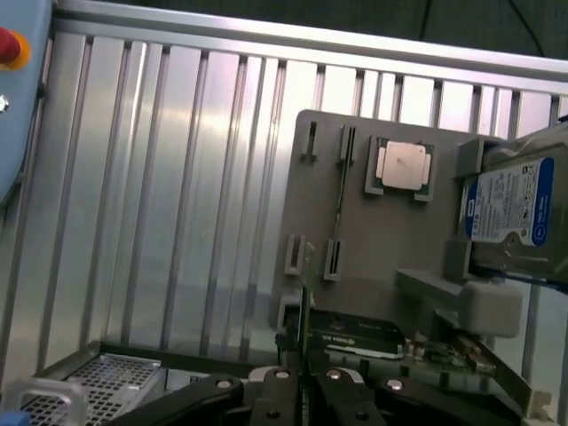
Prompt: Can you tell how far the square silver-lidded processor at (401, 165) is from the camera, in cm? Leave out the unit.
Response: 33

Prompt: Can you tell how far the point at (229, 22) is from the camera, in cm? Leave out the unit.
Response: 35

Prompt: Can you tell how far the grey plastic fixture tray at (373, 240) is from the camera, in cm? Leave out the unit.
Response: 34

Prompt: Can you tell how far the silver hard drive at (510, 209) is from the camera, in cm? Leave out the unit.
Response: 26

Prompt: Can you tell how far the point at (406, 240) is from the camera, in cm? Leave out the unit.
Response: 34

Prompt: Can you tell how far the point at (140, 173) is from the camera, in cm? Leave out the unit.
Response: 35

